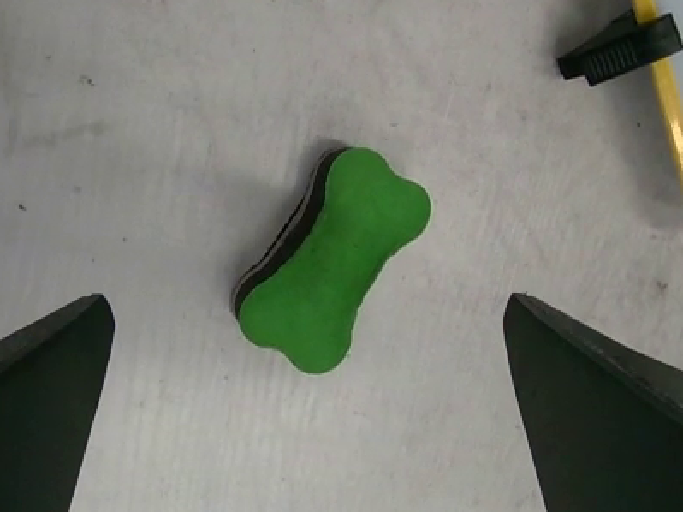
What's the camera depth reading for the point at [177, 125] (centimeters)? Somewhere near 20.7 centimetres.
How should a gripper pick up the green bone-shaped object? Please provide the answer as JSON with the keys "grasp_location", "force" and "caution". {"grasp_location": "across the narrow middle section, with one finger on each long side", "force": "gentle to moderate", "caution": "avoid squeezing hard, as the layered sides may be soft"}
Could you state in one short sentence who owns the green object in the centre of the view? The photograph does not show who owns the object, so I cannot tell.
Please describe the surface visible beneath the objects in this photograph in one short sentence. The surface is flat and pale grey, with scattered dark specks and scuff marks.
